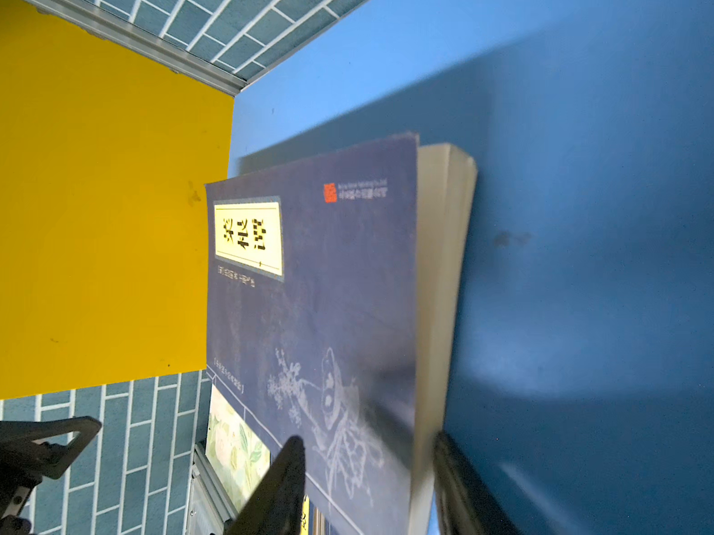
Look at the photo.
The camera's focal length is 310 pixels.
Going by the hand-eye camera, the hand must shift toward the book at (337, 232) up.
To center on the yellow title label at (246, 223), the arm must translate left.
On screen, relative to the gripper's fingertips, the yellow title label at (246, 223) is higher.
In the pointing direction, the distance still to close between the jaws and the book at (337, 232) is 3.5 cm.
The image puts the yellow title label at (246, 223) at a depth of 16.0 cm.
